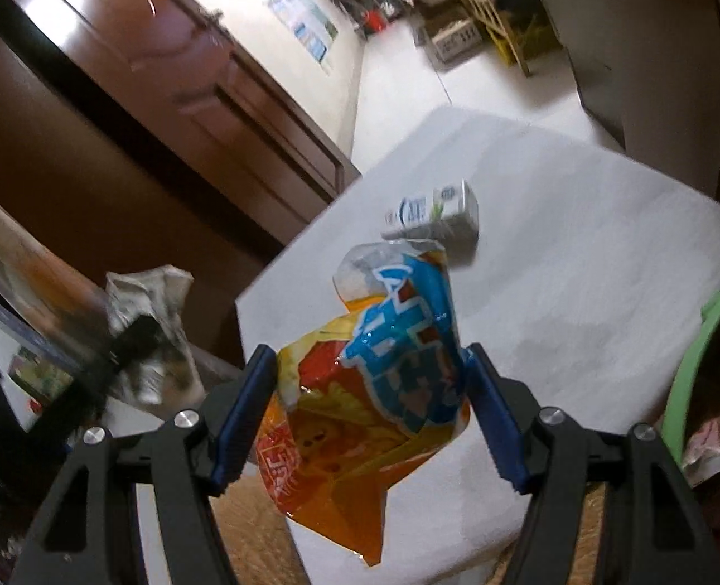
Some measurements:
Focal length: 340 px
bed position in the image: no bed in view
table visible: yes
